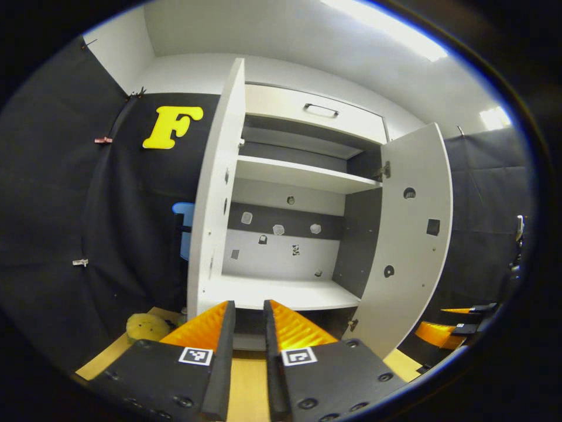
distance camera the spot at pixel (280, 295)
Measure in cm. Round it. Digits only.

59

Would you say the spot at pixel (294, 230) or the spot at pixel (396, 209) is farther from the camera?

spot at pixel (294, 230)

Pick the farther one: the spot at pixel (264, 229) or the spot at pixel (397, 251).

spot at pixel (264, 229)

Tell me the distance from the camera to the spot at pixel (135, 147). Measure in cm. Round it. Digits only.

68

Give the depth of the spot at pixel (182, 279) relative to the camera. Measure in cm. Round it. Digits only.

75

Report the point-to-point distance between the spot at pixel (294, 230) and the spot at pixel (264, 229). Measure in cm. Round it. Digits only.

13

What distance separates the spot at pixel (396, 209) from the spot at pixel (135, 147)? Measure in cm. Round it. Digits only.

113

Any idea how far the spot at pixel (182, 279) is from the spot at pixel (280, 295)? Measure in cm. Round it. Digits only.

50

